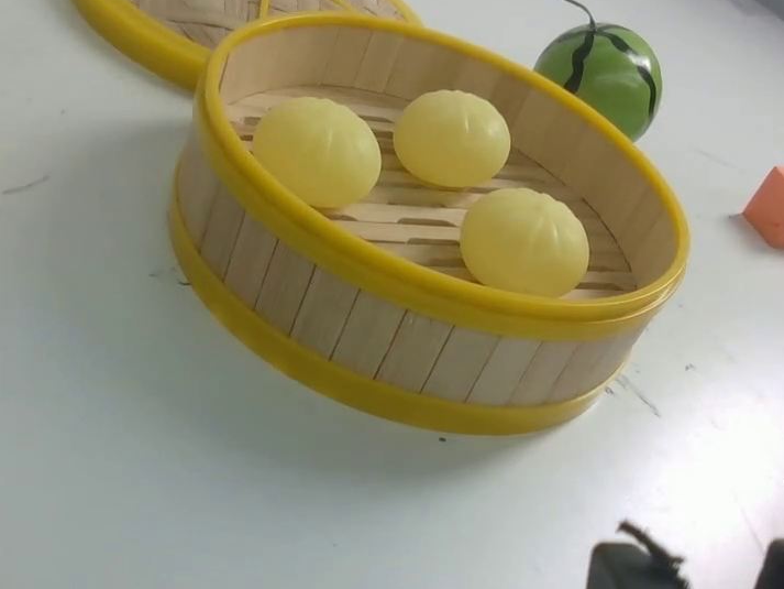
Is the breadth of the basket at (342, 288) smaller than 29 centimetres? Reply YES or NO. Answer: YES.
